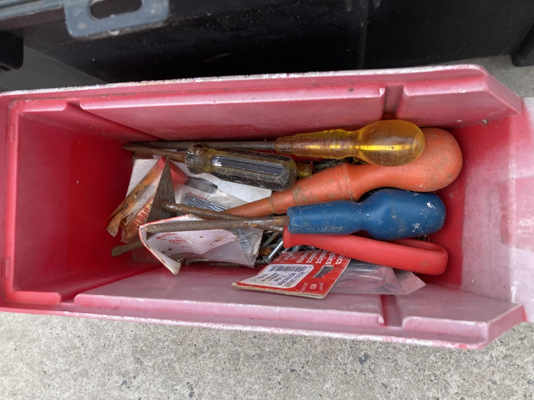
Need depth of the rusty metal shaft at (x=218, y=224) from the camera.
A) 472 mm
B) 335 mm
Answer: B)
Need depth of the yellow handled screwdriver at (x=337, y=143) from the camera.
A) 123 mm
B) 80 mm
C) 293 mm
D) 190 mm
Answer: C)
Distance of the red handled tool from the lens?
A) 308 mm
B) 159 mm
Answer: A)
